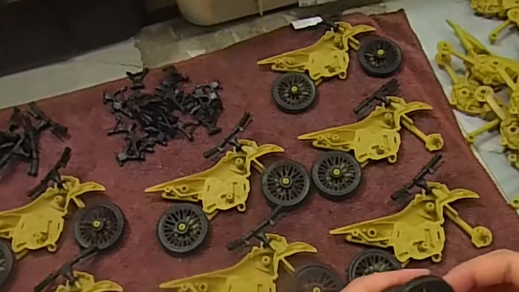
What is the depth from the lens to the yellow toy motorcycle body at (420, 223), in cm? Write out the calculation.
Edges: (347, 240), (479, 196)
True span across the view: about 10.0 cm
Span in pixels = sqrt((479 - 347)^2 + (240 - 196)^2) = 139 px
Focal length: about 460 px
Distance from the camera = focal length * true span / span in pixels = 460 * 10.0 / 139 = 33.1 cm
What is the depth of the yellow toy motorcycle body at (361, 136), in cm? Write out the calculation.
Edges: (301, 140), (428, 104)
True span across the view: about 10.5 cm
Span in pixels = sqrt((428 - 301)^2 + (140 - 104)^2) = 132 px
Distance from the camera = focal length * true span / span in pixels = 460 * 10.5 / 132 = 36.6 cm
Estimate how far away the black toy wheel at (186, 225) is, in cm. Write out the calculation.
Edges: (156, 228), (209, 228)
True span across the view: about 3.9 cm
Span in pixels = 209 - 156 = 53 px
Distance from the camera = focal length * true span / span in pixels = 460 * 3.9 / 53 = 33.8 cm
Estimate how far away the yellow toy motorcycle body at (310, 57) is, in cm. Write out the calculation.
Edges: (257, 63), (375, 28)
True span across the view: about 11.0 cm
Span in pixels = sqrt((375 - 257)^2 + (63 - 28)^2) = 123 px
Distance from the camera = focal length * true span / span in pixels = 460 * 11.0 / 123 = 41.1 cm
